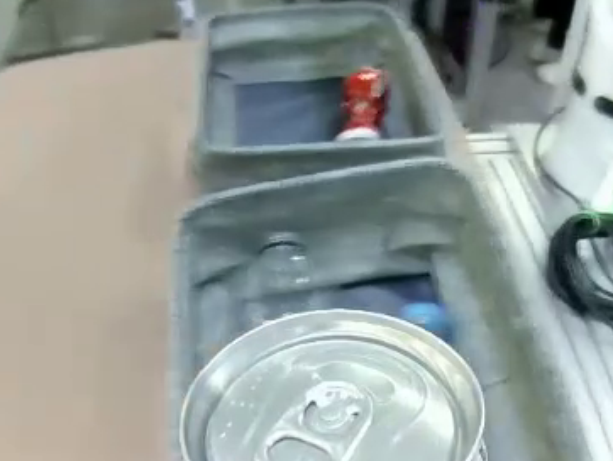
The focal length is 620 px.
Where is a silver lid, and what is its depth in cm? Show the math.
Pixel: (332, 421)
Opposite edges: (182, 425), (481, 425)
Size in pixels = 481 − 182 = 299 px
Physical size ≈ 5.6 cm
Depth = focal length × physical size / size in pixels = 620 × 5.6 / 299 = 11.6 cm
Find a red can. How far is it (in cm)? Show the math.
Pixel: (366, 87)
Opposite edges: (343, 102), (385, 108)
Size in pixels = √((385 − 343)² + (108 − 102)²) = 42 px
Physical size ≈ 4.3 cm
Depth = focal length × physical size / size in pixels = 620 × 4.3 / 42 = 63.5 cm
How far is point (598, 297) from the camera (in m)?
0.636
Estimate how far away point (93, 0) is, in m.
2.859
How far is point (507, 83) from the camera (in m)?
2.205
